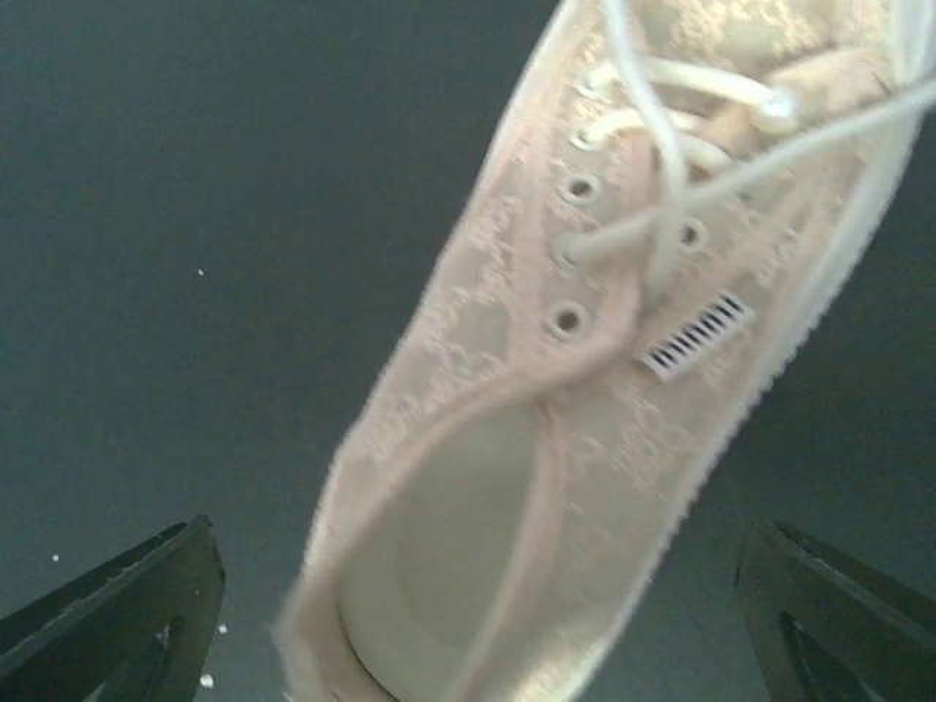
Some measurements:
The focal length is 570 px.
**If I'm the end effector, what's the offset to the shoe from my fingertips, in centimetres?**
5cm right, 6cm up and 6cm forward

